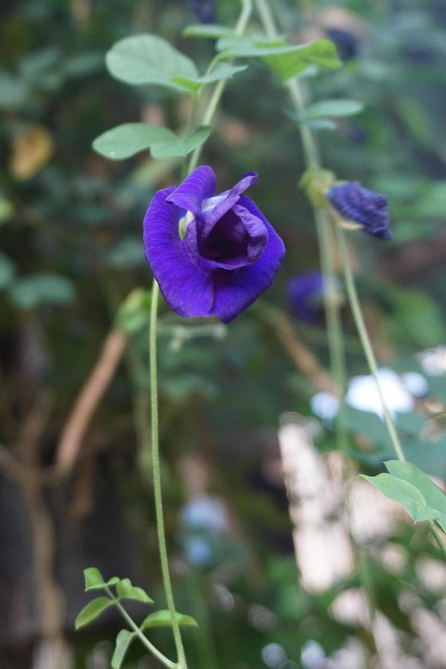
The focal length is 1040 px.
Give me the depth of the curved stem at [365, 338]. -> 37.5 cm
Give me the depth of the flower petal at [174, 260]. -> 30.3 cm
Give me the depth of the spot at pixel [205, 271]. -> 29.9 cm
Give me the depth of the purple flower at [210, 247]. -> 30.7 cm
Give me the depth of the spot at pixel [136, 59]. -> 37.5 cm
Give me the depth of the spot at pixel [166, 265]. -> 30.0 cm
